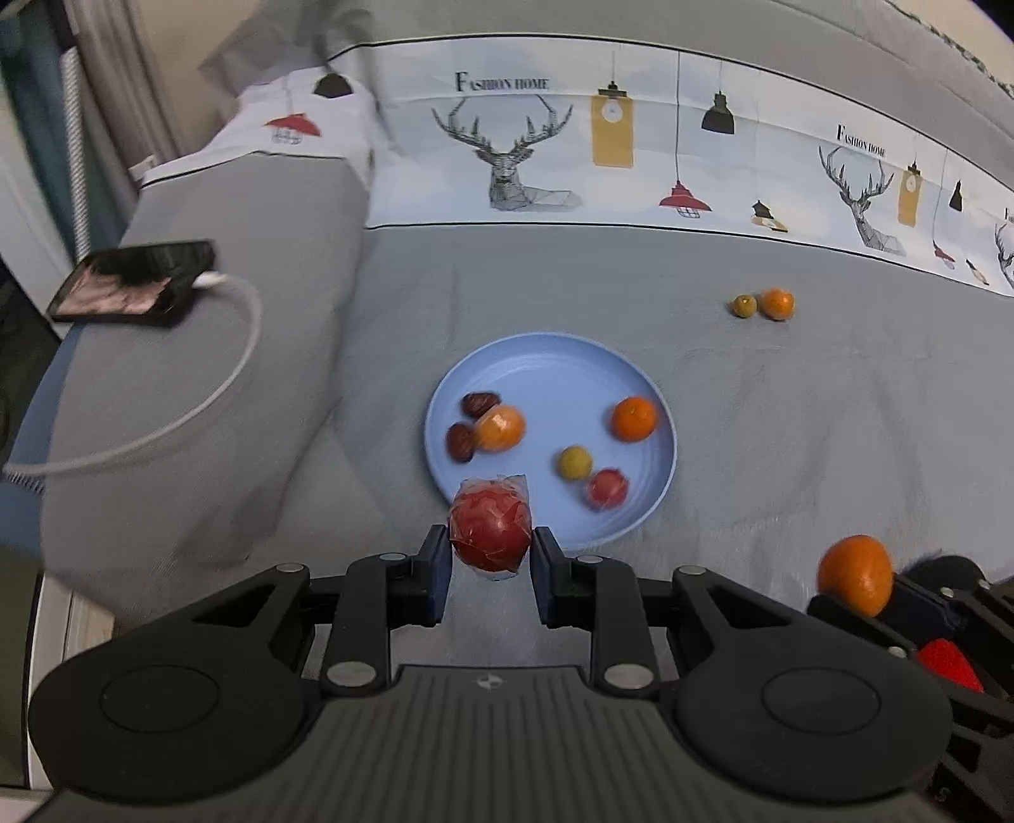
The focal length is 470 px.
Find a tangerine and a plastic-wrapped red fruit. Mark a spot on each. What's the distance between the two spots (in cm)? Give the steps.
Tangerine: pixel (498, 430), depth ≈ 35.6 cm
Plastic-wrapped red fruit: pixel (607, 487), depth ≈ 33.6 cm
Difference across the image ≈ 9.0 cm
Depth difference = 35.6 - 33.6 = 2.0 cm
Total distance = √(difference across the image² + depth difference²) = √(9.0² + 2.0²) = 9.2 cm
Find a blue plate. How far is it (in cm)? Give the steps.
Pixel: (564, 381)
Opposite edges: (438, 386), (669, 483)
Size in the image = √((669 - 438)² + (483 - 386)²) = 251 px
True size ≈ 19.9 cm
Distance = focal length · true size / size in the image = 470 · 19.9 / 251 = 37.3 cm
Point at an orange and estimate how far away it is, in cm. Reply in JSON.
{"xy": [853, 570], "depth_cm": 13.7}
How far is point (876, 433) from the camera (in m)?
0.376
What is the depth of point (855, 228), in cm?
56.4
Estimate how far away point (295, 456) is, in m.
0.296
